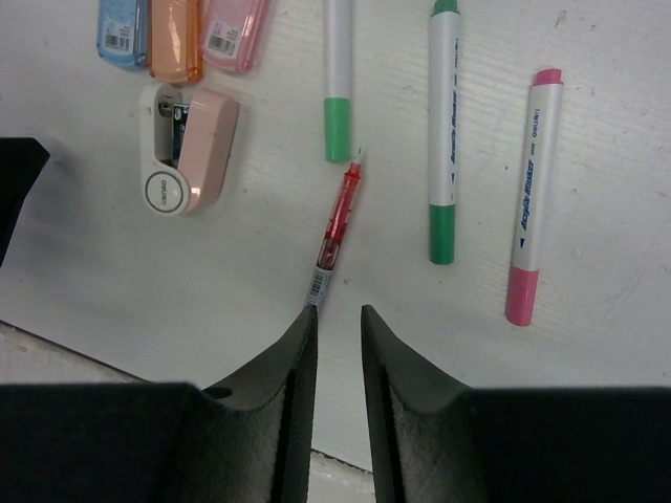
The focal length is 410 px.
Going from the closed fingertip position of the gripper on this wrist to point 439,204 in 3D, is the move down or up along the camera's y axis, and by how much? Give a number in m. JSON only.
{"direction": "up", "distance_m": 0.044}

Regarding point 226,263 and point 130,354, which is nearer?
point 226,263

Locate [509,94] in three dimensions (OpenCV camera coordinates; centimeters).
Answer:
(7.8, -7.7, 19.2)

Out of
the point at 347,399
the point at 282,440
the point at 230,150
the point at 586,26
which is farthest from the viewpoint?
the point at 347,399

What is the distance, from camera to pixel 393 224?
8.53 inches

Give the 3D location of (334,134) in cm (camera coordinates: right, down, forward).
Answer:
(-0.4, -6.1, 20.3)

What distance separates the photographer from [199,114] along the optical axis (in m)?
0.20

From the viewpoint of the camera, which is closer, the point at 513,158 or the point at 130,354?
the point at 513,158

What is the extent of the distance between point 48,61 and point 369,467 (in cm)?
30.2

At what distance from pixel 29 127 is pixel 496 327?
290 mm

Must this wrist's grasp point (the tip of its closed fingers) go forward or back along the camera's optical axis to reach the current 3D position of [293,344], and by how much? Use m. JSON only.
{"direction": "back", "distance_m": 0.040}

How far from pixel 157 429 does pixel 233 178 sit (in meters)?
0.21

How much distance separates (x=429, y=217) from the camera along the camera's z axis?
8.36 inches

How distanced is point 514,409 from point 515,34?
201mm

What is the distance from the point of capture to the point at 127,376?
0.27 metres

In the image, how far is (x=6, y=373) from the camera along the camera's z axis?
0.923 ft

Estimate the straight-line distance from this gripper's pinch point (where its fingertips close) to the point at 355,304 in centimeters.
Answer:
8.3

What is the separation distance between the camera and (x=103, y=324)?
26.4cm

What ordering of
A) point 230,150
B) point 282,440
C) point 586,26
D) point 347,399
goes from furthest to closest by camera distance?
point 347,399 → point 230,150 → point 586,26 → point 282,440

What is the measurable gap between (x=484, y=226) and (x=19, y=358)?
312 millimetres

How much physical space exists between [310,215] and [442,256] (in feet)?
0.24

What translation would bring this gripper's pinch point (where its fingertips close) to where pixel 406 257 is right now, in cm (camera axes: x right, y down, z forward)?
(3.5, -1.8, 7.0)

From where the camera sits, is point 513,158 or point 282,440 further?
point 513,158

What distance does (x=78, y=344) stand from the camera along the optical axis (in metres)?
0.27

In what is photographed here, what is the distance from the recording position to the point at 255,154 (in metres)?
0.22

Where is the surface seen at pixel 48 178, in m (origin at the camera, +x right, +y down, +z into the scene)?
(-0.178, -0.048, 0.245)

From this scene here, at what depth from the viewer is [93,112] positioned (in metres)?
0.23
